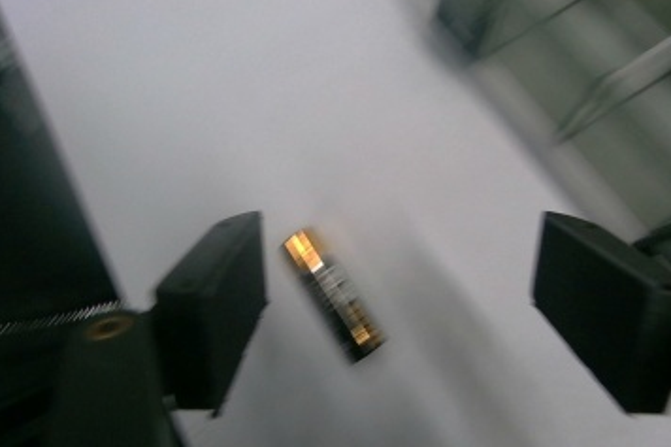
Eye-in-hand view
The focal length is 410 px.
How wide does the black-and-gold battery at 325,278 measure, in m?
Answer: 0.014m
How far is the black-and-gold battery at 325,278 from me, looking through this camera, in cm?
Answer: 15.1cm
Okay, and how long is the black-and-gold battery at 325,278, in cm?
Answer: 5.0cm
